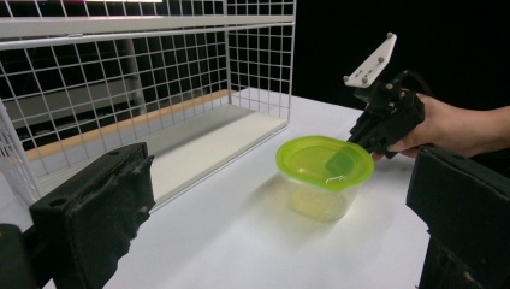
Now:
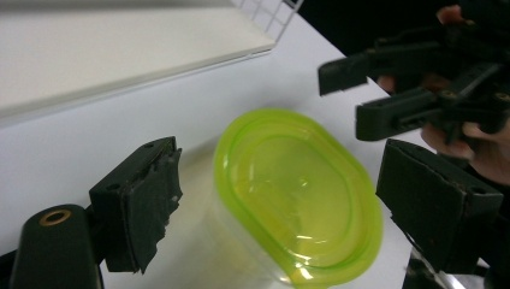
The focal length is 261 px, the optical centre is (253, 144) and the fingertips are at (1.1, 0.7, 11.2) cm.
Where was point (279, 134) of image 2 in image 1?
[305, 147]
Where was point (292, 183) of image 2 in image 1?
[316, 162]
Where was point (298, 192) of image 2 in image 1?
[321, 164]
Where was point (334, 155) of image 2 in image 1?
[336, 146]
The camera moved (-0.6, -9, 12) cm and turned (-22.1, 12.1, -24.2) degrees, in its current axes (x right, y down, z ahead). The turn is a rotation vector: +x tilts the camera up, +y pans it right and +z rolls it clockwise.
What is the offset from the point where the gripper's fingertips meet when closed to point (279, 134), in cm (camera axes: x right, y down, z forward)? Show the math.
In image 1: (305, 147)
Lens distortion: small
Without the rotation = (305, 147) rotated by (22.1, -12.1, 24.2) degrees = (267, 56)
Disparity in y = 56 − 134 = -78 px
Pixels from centre = 56 − 144 = -88 px
Depth = (focal length × move down − pixels from centre × move ahead) / disparity = (261 × (-9) − (-88) × 12) / (-78) = (-2349 − (-1056)) / (-78) = -1293 / (-78) = 16.6 cm
Right of the camera = (x − centre x) × depth / focal length = (279 − 253) × 16.6 / 261 = 1.7 cm
Down from the camera = (y − centre y) × depth / focal length = (134 − 144) × 16.6 / 261 = -0.6 cm
From the fingertips = (right, down, depth) − fingertips = (1.7, -0.6, 16.6) − (1.1, 0.7, 11.2) = (0.6, -1.3, 5.4) cm
Would closing now pinch that exact spot? no
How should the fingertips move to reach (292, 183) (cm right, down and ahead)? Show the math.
In image 1: (316, 162)
Lens distortion: small
Without the rotation = (316, 162) rotated by (22.1, -12.1, 24.2) degrees = (270, 75)
Disparity in y = 75 − 183 = -108 px
Pixels from centre = 75 − 144 = -69 px
Depth = (focal length × move down − pixels from centre × move ahead) / disparity = (261 × (-9) − (-69) × 12) / (-108) = (-2349 − (-828)) / (-108) = -1521 / (-108) = 14.1 cm
Right of the camera = (x − centre x) × depth / focal length = (292 − 253) × 14.1 / 261 = 2.1 cm
Down from the camera = (y − centre y) × depth / focal length = (183 − 144) × 14.1 / 261 = 2.1 cm
From the fingertips = (right, down, depth) − fingertips = (2.1, 2.1, 14.1) − (1.1, 0.7, 11.2) = (1.0, 1.4, 2.9) cm
Would closing now pinch that exact spot? no
